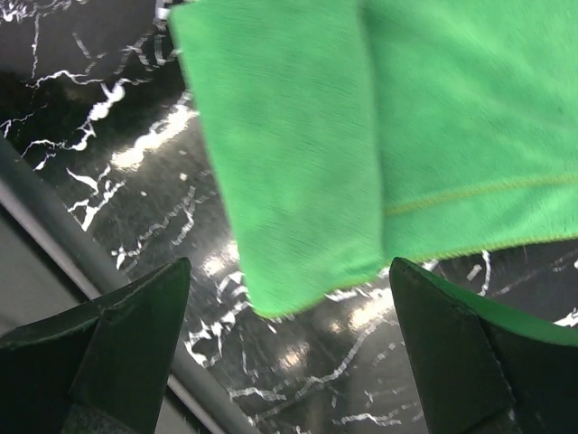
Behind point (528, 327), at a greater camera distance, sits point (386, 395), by 18 cm.
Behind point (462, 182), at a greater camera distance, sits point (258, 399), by 6 cm.
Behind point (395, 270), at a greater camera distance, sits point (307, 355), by 11 cm.
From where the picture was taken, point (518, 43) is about 19 cm away.
